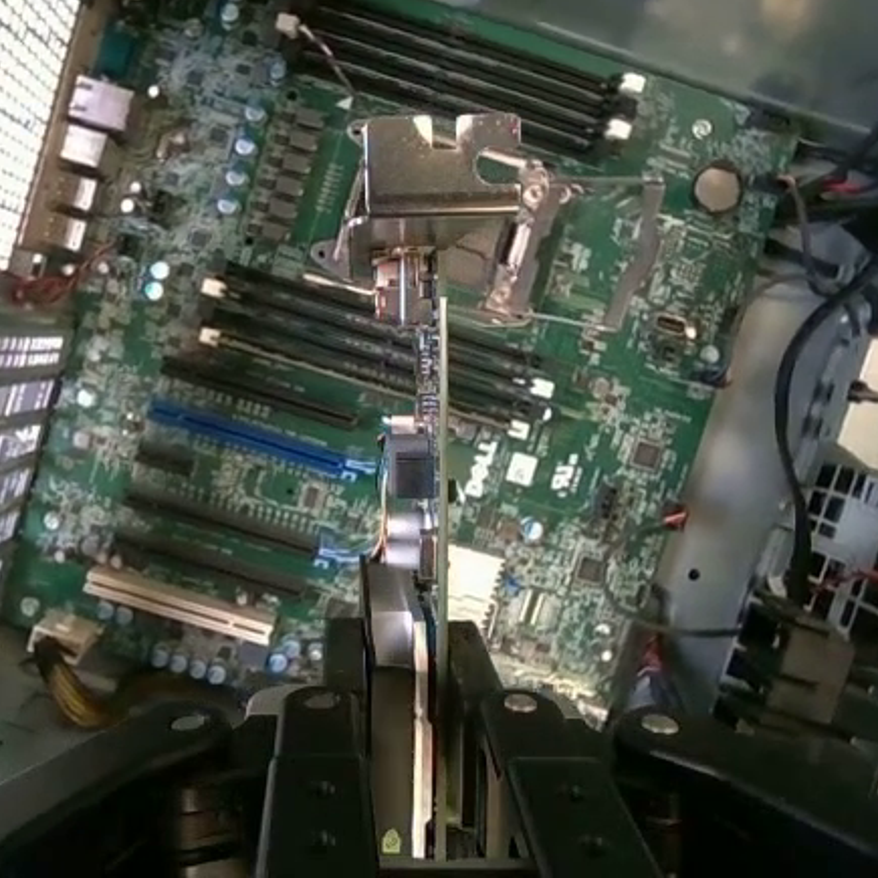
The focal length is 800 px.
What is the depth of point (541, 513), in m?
0.359
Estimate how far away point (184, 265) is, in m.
0.351
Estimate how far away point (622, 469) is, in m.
0.358
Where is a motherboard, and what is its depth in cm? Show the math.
Location: (202, 519)
Opposite edges: (82, 275), (695, 450)
Span in pixels = sqrt((695 - 82)**2 + (450 - 275)**2) = 637 px
True span ~ 28.6 cm
Distance from the camera = focal length * true span / span in pixels = 800 * 28.6 / 637 = 35.9 cm
